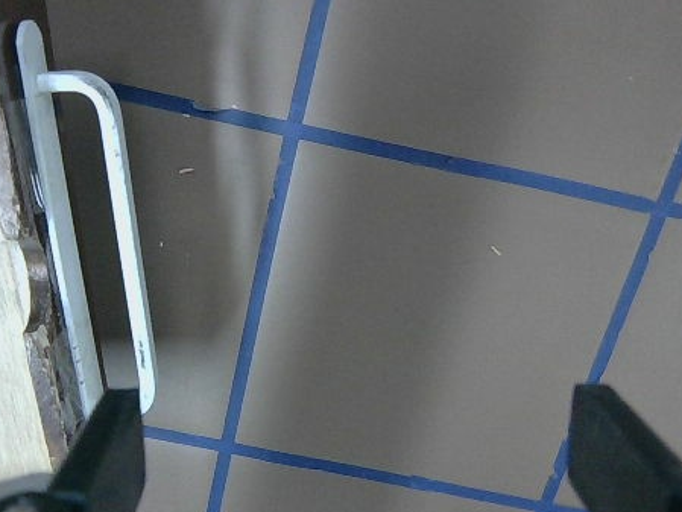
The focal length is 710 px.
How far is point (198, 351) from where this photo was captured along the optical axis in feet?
1.596

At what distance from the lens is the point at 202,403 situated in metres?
0.501

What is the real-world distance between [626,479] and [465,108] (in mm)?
334

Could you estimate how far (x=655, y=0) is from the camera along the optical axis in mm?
410

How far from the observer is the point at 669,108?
1.419ft

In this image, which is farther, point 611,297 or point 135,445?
point 611,297

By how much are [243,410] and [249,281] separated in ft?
0.324

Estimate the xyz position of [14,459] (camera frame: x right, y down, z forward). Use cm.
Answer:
(-17.7, 11.0, 37.9)

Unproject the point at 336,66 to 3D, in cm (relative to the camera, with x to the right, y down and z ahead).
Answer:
(-0.3, -11.3, 42.1)

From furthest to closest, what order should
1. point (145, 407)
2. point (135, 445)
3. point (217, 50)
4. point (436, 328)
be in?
point (436, 328) → point (217, 50) → point (145, 407) → point (135, 445)

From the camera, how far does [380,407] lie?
504 millimetres

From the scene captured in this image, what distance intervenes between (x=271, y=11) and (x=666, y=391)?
36.5cm

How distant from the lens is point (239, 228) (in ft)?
1.496

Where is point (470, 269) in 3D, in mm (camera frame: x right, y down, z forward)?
(84, 9, 468)

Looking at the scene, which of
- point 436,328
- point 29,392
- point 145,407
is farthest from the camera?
point 436,328

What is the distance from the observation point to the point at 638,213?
45.6cm

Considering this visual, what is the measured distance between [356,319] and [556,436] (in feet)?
0.552

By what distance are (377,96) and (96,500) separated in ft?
1.144

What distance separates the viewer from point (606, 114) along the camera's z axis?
43.3 centimetres

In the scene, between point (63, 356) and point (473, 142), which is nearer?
point (63, 356)

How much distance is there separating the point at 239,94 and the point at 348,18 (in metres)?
0.079

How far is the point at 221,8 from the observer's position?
0.408 m

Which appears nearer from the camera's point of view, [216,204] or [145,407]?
[145,407]
